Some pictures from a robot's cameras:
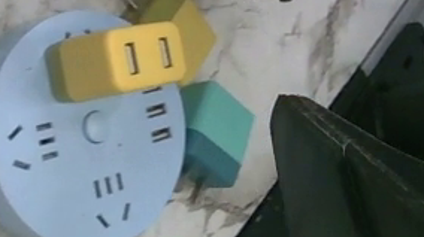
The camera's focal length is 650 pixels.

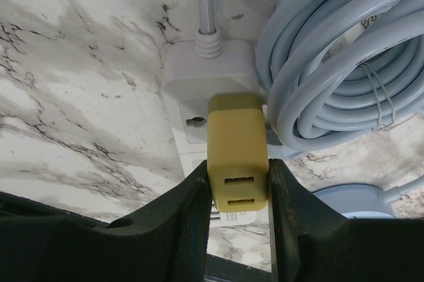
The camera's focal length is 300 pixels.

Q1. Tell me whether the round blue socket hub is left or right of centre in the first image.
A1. left

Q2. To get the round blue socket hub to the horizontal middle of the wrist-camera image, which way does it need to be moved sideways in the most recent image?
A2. left

